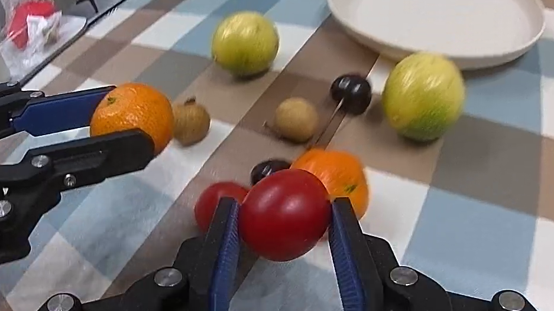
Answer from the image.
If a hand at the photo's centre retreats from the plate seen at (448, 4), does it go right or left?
left
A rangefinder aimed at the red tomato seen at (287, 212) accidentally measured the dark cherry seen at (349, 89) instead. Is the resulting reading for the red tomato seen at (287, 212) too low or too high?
too high
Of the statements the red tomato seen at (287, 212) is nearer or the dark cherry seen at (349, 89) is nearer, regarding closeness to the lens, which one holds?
the red tomato is nearer
